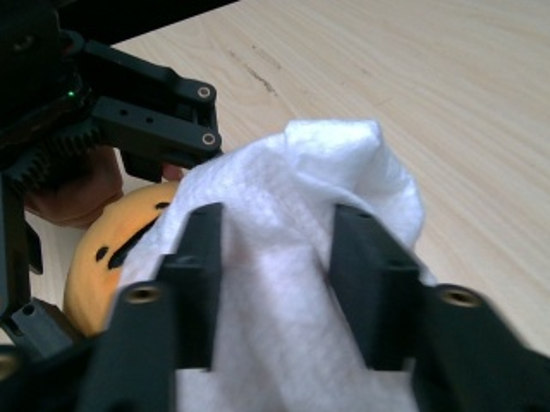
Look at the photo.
<question>depth of the surface at column 102, row 122
Roughly is fine.</question>
<answer>about 5 inches</answer>
<question>Check whether the surface at column 545, row 268 lies at a greater depth than the surface at column 0, row 261.</question>
<answer>yes</answer>
<question>How far away from the viewer does the surface at column 284, row 115 sit? Roughly is fine.</question>
<answer>about 12 inches</answer>
